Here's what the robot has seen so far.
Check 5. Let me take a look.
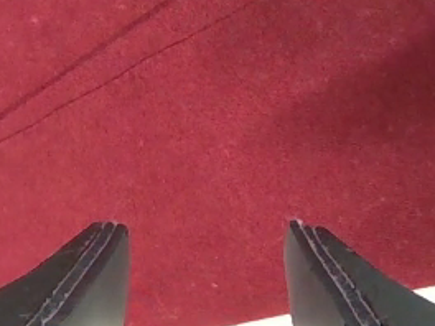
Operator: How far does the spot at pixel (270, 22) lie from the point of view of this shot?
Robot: 6.7 inches
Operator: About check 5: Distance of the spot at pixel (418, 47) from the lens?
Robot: 6.2 inches
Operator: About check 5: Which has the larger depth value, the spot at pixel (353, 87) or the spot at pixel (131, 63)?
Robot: the spot at pixel (131, 63)
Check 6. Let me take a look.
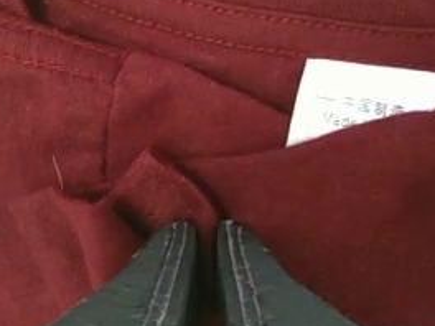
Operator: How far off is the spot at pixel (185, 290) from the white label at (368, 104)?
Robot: 2.2 inches
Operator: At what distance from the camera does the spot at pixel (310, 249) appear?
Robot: 5.6 inches
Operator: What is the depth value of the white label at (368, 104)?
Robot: 5.3 inches
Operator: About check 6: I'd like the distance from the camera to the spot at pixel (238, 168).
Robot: 5.6 inches
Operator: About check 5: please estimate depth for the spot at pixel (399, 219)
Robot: 7.2 inches
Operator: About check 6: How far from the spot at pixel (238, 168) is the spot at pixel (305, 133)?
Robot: 0.6 inches
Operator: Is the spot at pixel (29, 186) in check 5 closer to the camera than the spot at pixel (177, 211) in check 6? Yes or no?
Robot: no
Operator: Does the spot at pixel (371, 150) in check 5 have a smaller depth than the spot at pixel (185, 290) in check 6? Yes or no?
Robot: no
